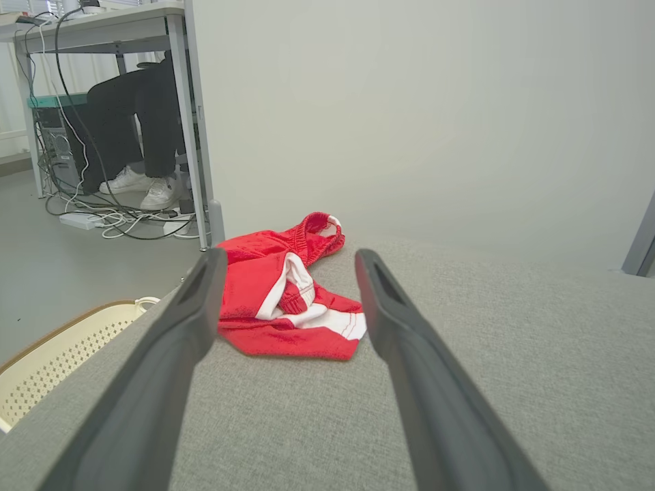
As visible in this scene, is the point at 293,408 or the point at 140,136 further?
the point at 140,136

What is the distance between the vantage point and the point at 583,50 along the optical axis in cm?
55.0

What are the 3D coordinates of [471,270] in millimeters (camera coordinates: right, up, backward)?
(170, -29, -407)

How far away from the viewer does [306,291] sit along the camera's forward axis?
0.31 m

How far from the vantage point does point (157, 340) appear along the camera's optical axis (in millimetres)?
69

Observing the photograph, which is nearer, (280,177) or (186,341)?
(186,341)

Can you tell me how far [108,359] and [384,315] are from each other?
292 millimetres

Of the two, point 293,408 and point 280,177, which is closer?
point 293,408

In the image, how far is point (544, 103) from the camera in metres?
0.60

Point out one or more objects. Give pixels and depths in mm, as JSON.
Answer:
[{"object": "desk", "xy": [91, 26], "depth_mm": 993}]

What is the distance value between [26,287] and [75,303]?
0.773 ft

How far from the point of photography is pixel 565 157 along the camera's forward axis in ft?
2.05

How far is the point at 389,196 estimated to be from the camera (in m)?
0.77

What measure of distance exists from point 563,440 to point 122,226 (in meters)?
1.56

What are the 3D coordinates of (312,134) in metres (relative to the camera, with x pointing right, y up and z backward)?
(-0.035, 0.261, -0.775)

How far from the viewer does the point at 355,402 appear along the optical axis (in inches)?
9.54

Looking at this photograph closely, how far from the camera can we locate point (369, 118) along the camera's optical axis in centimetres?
71.6

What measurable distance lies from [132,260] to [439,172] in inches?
41.29
